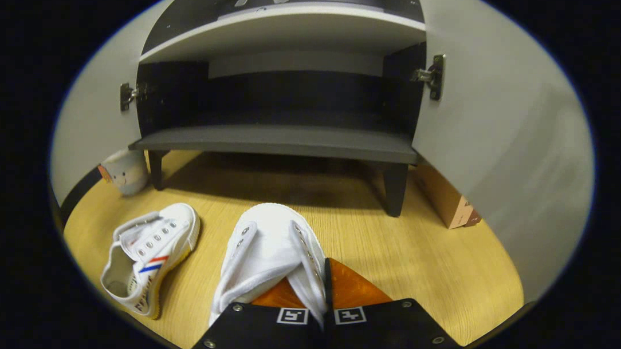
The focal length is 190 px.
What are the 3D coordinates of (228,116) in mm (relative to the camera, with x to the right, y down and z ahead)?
(-178, -141, 348)

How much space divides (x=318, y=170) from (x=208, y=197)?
0.234m

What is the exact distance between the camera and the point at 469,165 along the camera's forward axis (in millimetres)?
105

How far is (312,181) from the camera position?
1.176 ft

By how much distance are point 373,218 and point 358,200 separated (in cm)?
5.1

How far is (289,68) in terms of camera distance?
0.384 metres

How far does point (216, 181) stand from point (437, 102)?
39.4 centimetres

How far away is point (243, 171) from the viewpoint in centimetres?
37.8

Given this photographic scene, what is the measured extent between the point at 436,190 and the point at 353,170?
0.187 meters

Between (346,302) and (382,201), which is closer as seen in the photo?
(346,302)

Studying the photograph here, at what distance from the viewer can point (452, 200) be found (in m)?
0.231

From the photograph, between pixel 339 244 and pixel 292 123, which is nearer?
pixel 339 244

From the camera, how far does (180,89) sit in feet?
1.034

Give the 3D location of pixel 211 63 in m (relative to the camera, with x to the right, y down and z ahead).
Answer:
(-0.289, -0.361, 0.375)

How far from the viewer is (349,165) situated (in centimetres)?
42.0

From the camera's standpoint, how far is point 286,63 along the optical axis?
1.233ft

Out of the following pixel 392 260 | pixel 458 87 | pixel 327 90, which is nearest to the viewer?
pixel 458 87

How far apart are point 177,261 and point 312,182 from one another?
0.930 ft

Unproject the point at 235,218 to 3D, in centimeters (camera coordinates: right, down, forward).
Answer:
(-11.7, 7.8, 26.1)

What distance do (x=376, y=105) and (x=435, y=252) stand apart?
1.318ft

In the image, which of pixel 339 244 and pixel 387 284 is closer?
pixel 387 284

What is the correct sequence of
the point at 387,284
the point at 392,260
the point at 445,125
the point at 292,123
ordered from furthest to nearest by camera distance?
the point at 292,123 > the point at 392,260 > the point at 387,284 > the point at 445,125

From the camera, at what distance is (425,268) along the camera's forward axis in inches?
7.24
